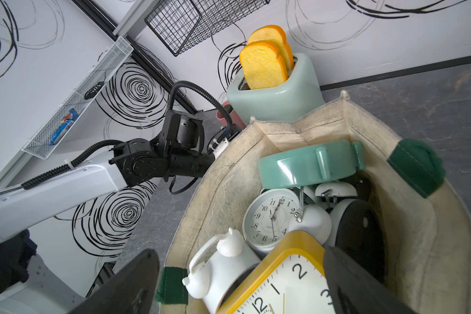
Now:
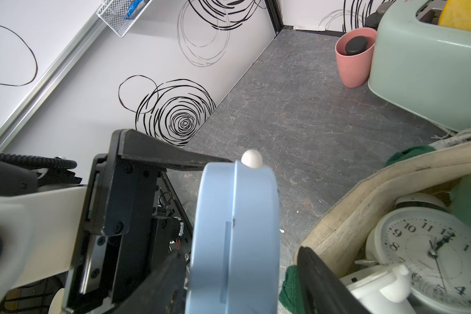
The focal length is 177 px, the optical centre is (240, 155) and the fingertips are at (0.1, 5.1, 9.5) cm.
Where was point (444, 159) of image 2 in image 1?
[233, 156]
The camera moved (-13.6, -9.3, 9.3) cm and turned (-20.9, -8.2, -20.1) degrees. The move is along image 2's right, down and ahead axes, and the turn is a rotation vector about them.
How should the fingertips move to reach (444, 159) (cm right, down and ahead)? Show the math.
Same point in image 1: (233, 156)
Lens distortion: small
Without the rotation = (233, 156) rotated by (20.9, 8.2, 20.1) degrees = (271, 92)
Shift in x = 271 − 444 = -173 px
Pixels from centre = 271 − 240 = 31 px
Depth = (focal length × move right − pixels from centre × move ahead) / shift = (177 × (-13.6) − 31 × 9.3) / (-173) = (-2407.2 − 288.3) / (-173) = -2695.5 / (-173) = 15.6 cm
Right of the camera = (x − centre x) × depth / focal length = (444 − 240) × 15.6 / 177 = 18.0 cm
Down from the camera = (y − centre y) × depth / focal length = (159 − 155) × 15.6 / 177 = 0.4 cm
From the fingertips = (right, down, depth) − fingertips = (18.0, 0.4, 15.6) − (0.1, 5.1, 9.5) = (17.9, -4.7, 6.1) cm
Between the fingers? no
